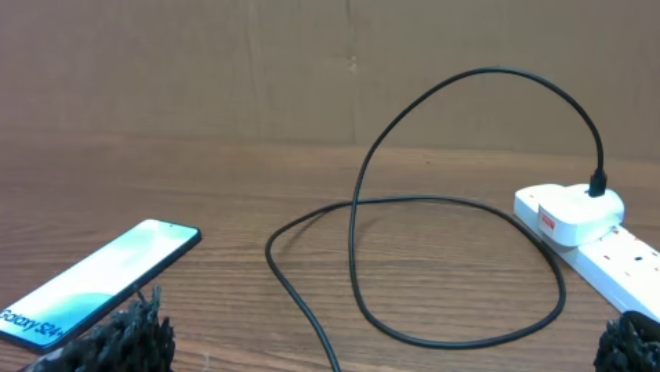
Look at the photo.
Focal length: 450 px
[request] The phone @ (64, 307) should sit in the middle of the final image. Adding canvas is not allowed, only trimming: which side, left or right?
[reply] Right.
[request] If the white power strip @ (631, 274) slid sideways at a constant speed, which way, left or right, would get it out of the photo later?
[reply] Left.
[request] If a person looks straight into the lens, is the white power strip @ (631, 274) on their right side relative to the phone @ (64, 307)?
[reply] No.
